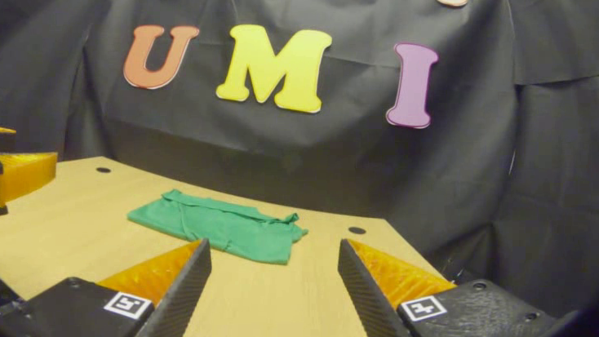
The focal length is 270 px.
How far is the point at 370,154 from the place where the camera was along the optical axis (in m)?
0.781

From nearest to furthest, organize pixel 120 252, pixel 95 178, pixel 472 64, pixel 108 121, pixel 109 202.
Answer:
pixel 120 252, pixel 109 202, pixel 95 178, pixel 472 64, pixel 108 121

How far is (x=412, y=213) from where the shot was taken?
2.612ft

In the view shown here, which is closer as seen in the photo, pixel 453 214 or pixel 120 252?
pixel 120 252

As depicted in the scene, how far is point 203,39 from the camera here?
773 millimetres

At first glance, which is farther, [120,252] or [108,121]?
[108,121]

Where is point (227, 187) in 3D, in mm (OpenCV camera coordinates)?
(-238, 76, 846)

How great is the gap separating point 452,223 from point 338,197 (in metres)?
0.423

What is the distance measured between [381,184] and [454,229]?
0.337 metres

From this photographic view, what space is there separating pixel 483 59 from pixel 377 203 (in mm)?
689

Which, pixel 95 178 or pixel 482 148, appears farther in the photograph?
pixel 482 148

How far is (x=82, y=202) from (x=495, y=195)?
48.43 inches

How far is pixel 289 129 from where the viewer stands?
781 millimetres

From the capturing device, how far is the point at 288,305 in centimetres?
36.6

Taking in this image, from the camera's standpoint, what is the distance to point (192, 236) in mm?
506

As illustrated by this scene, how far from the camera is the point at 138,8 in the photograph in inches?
29.65

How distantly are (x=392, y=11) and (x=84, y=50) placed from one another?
124.7 cm

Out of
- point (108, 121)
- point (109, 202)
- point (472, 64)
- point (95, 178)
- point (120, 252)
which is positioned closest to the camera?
point (120, 252)

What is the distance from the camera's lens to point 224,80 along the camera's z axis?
2.559 ft

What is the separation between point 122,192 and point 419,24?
1118 millimetres

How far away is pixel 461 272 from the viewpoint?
79.9 cm

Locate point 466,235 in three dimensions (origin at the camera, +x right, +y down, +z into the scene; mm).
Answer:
(592, 295, 765)

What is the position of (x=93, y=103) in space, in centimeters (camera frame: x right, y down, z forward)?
(-83.0, -26.3, 77.7)
